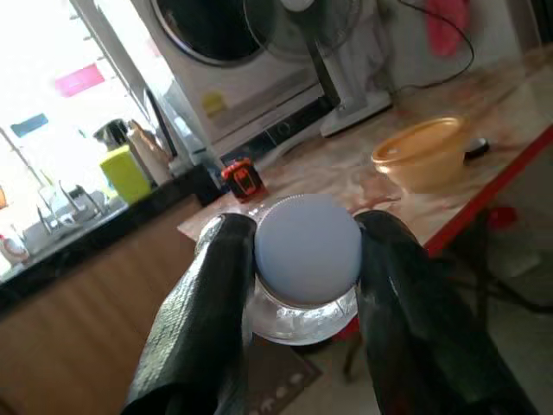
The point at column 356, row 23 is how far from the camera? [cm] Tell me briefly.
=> About 96.7 cm from the camera.
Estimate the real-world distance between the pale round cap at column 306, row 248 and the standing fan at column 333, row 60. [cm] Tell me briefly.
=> I'd say 117.7 cm.
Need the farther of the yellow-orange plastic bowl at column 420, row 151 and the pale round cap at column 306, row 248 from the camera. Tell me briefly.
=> The yellow-orange plastic bowl is further.
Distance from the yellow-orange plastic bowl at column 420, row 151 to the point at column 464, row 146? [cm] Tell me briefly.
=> 6.0 cm
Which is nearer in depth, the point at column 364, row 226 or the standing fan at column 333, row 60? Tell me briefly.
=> the point at column 364, row 226
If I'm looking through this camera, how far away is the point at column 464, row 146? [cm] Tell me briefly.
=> Maybe 42.5 cm.
